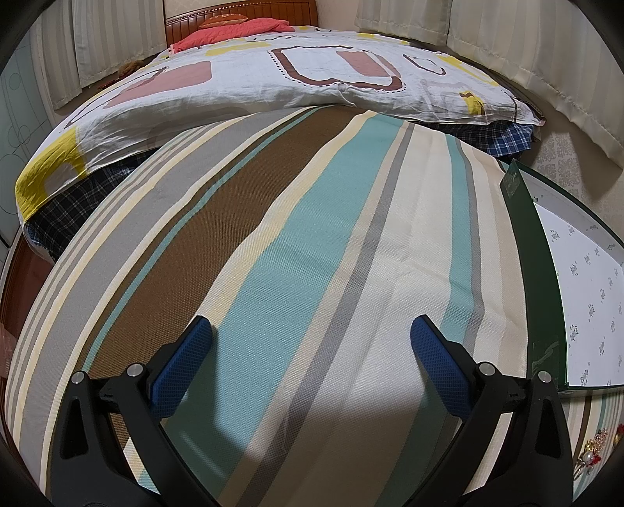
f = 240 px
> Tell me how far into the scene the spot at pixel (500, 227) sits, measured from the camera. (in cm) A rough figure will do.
16
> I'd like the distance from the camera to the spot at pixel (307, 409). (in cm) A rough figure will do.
9
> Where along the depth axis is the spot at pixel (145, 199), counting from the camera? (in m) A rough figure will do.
0.17
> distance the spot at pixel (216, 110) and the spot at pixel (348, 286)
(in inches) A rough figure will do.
12
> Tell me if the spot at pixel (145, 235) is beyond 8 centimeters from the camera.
yes
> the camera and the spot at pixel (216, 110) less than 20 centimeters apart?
no
